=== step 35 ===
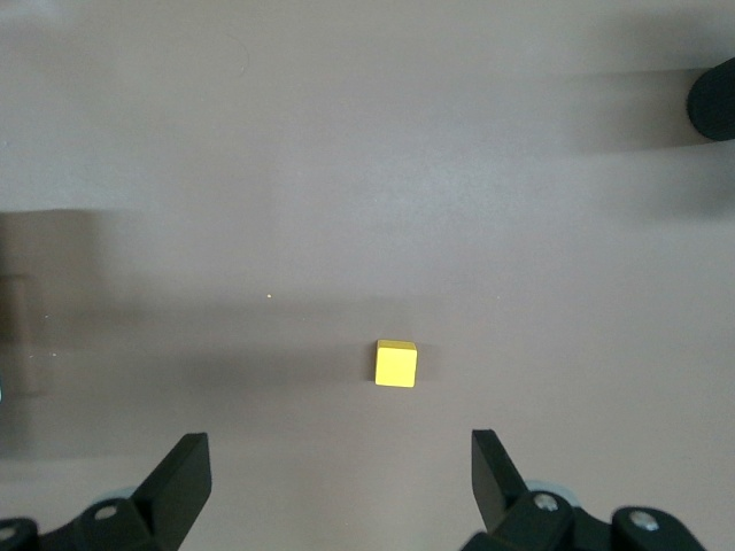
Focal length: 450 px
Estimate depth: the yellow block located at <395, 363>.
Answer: about 22.0 inches
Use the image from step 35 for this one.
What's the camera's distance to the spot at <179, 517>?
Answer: about 5.0 inches
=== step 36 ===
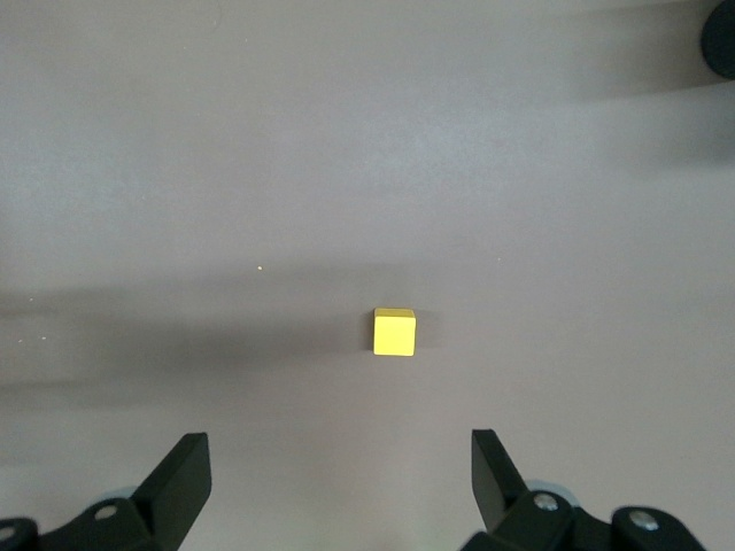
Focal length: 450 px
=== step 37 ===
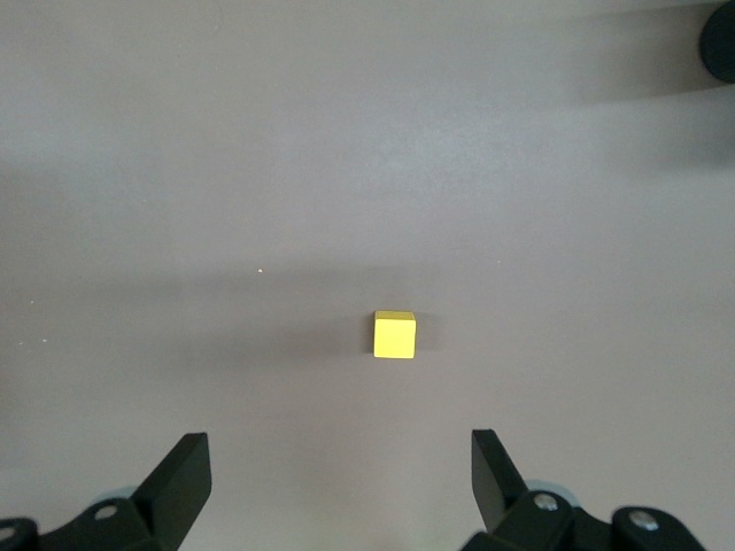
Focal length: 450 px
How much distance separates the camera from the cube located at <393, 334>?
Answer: about 21.3 inches
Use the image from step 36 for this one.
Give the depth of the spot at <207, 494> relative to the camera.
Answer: about 6.1 inches
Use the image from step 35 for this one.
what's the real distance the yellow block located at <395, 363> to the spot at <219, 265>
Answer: about 10.6 inches
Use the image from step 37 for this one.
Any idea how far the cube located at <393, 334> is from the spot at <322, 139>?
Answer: about 10.0 inches
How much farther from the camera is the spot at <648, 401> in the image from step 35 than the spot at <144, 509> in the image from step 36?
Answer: 19.5 inches
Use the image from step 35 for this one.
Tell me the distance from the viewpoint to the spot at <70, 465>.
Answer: about 24.9 inches
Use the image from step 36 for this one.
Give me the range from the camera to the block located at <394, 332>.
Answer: about 21.3 inches
